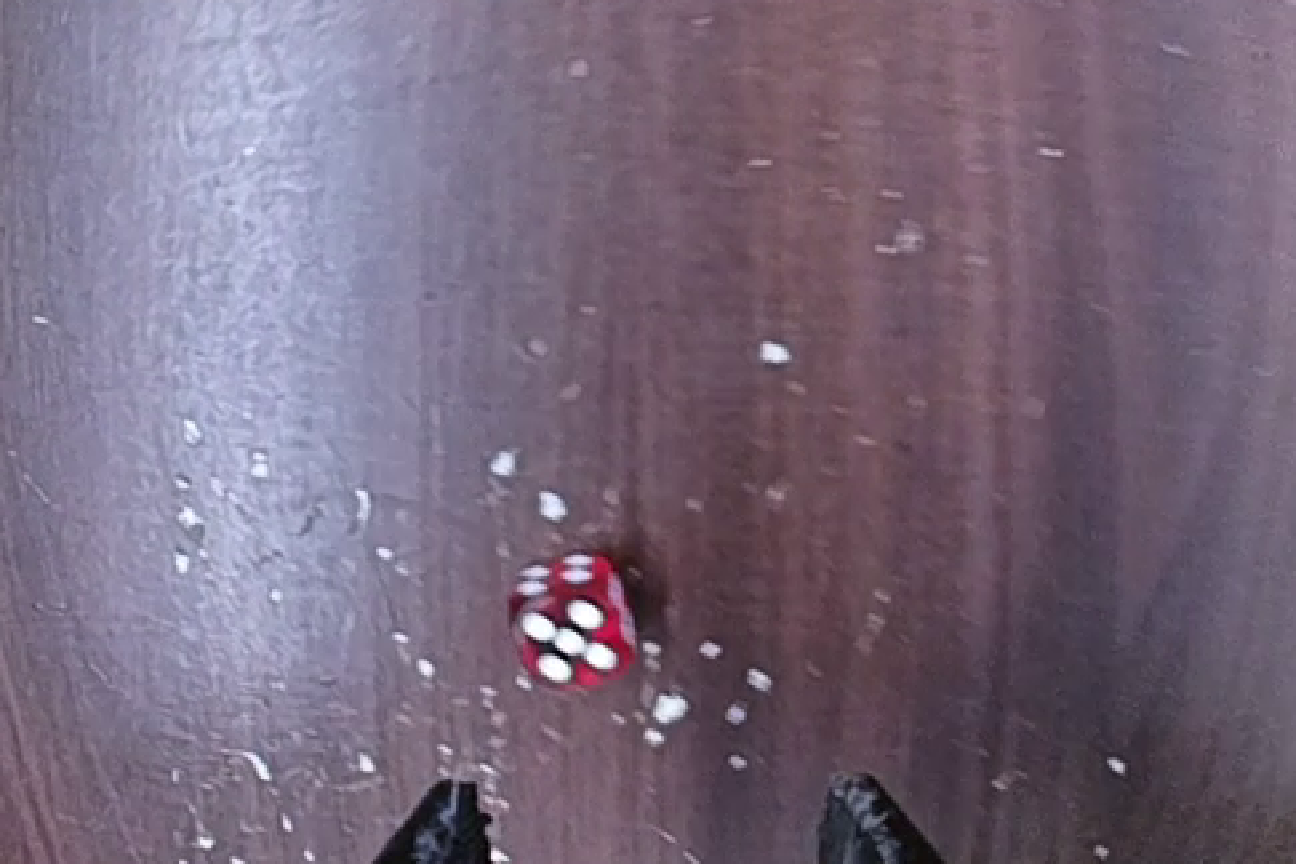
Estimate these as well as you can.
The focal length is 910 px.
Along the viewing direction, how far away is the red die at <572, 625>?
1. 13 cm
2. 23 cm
1
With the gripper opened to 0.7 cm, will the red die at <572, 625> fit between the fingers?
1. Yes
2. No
2
